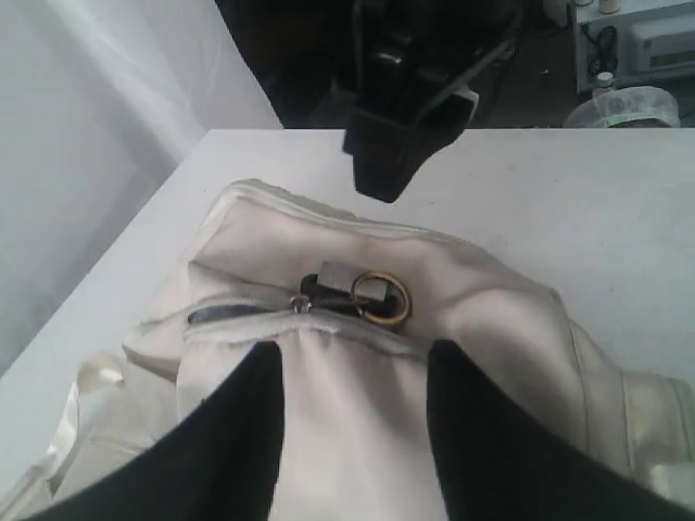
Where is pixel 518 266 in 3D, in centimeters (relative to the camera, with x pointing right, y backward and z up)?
(13.1, -40.6, -2.2)

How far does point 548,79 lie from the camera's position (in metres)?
1.81

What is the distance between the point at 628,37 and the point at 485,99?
460 millimetres

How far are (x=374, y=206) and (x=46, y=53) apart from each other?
39.1cm

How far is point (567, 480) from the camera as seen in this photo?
0.220 feet

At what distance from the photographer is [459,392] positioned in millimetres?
92

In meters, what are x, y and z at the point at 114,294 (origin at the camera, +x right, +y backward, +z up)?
(-0.238, -0.555, -0.059)

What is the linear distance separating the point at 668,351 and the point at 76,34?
632 mm

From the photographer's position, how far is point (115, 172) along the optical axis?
67.6 cm

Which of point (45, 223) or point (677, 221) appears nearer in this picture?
point (677, 221)

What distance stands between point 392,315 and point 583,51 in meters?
1.67

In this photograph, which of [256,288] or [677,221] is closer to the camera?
[256,288]

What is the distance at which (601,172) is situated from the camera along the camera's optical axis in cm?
44.0

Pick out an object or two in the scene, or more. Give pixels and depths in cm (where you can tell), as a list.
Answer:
- zip slider [299,307]: 22.3 cm
- brass ring [380,296]

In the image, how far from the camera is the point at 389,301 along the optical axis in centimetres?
23.2

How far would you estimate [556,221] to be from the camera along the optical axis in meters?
0.42

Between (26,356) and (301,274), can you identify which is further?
(26,356)

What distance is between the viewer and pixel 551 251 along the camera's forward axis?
0.40 metres
